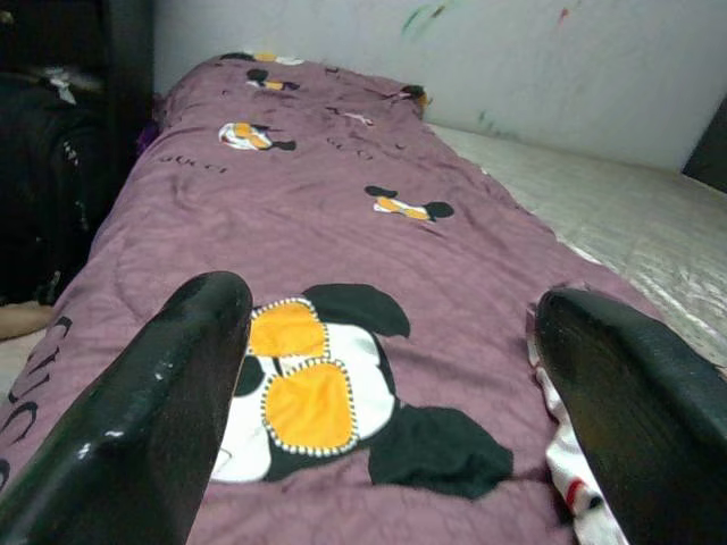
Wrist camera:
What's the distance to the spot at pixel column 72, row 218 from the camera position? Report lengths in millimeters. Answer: 885 millimeters
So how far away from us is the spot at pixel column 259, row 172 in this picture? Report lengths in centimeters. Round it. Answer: 70 centimeters
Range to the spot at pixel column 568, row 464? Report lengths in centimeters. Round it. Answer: 28 centimeters
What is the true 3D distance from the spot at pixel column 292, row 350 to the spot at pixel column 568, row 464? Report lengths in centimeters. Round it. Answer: 20 centimeters
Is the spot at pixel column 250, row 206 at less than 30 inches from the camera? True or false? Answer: true
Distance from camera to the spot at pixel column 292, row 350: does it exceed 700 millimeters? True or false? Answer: false
